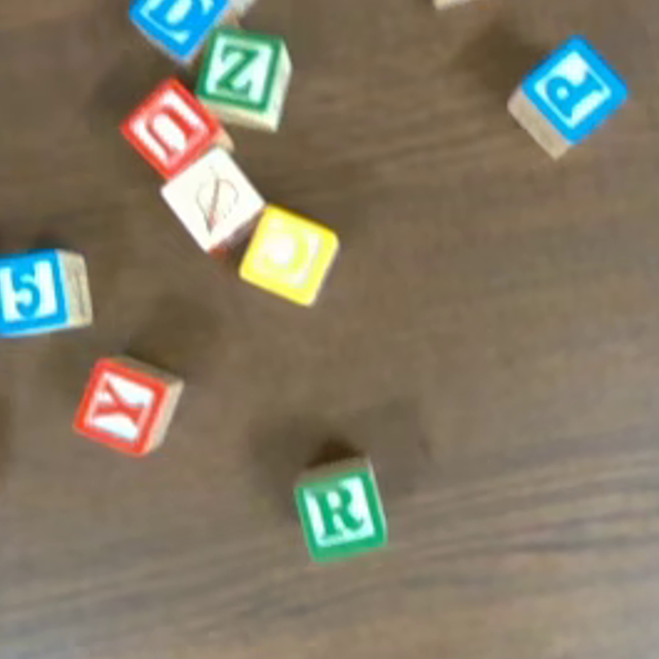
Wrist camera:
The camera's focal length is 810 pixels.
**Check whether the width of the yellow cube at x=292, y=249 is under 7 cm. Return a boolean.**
true

